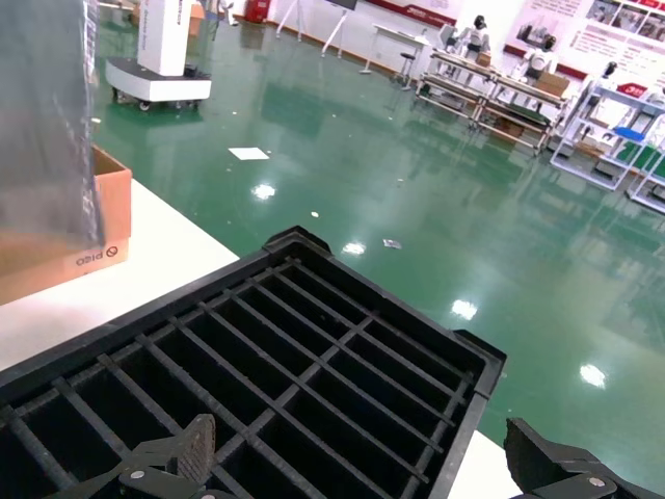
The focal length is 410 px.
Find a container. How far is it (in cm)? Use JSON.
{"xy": [313, 344], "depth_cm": 48.2}
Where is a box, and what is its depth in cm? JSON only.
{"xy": [109, 203], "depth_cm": 58.1}
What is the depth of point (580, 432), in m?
1.689
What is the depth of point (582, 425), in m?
1.726
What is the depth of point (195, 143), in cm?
279.2
